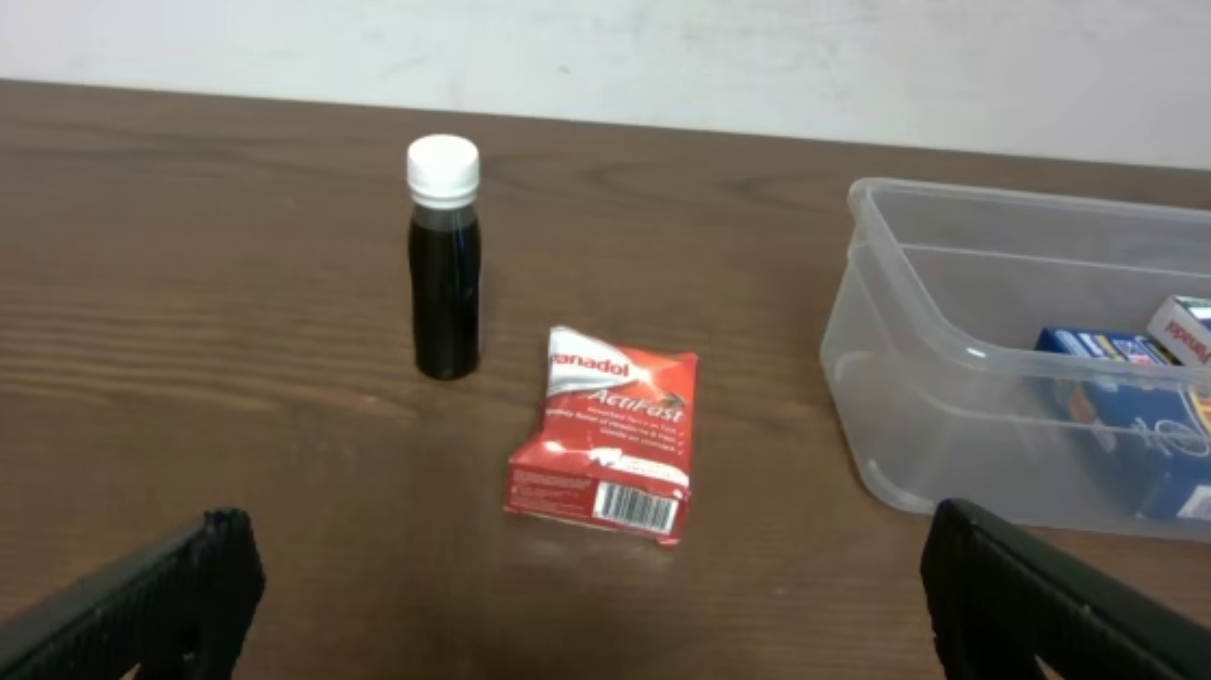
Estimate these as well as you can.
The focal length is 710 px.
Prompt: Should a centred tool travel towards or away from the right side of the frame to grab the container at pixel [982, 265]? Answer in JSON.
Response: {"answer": "towards"}

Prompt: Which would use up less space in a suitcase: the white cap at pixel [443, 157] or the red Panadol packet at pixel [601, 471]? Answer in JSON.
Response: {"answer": "the white cap"}

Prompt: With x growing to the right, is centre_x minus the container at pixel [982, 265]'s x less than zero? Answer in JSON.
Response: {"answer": "yes"}

